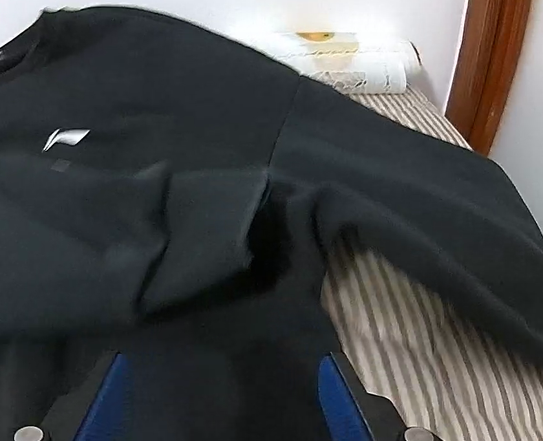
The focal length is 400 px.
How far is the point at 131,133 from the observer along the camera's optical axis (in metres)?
0.29

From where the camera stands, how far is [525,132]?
0.41m

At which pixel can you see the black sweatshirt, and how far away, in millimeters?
(86, 217), 185 millimeters

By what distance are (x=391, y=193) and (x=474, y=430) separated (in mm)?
158

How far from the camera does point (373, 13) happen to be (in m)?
0.40

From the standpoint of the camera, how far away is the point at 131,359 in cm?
16.6

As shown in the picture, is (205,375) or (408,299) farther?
(408,299)

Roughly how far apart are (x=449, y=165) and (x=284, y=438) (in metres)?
0.24

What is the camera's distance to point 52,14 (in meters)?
0.32

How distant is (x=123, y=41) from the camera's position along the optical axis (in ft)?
1.11

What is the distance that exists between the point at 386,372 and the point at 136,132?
9.39 inches

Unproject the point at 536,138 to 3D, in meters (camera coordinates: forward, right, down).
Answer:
(0.388, 0.313, -0.101)

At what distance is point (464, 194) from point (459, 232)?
4.7 cm

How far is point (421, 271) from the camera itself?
0.628ft

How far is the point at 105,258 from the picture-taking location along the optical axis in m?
0.17

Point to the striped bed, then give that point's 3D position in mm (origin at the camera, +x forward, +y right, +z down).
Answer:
(506, 430), at (157, 124, 101)

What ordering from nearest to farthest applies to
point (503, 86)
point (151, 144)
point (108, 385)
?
point (108, 385) < point (151, 144) < point (503, 86)

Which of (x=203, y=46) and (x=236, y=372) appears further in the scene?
(x=203, y=46)

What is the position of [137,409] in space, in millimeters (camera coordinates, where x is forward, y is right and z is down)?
(150, -56, 80)
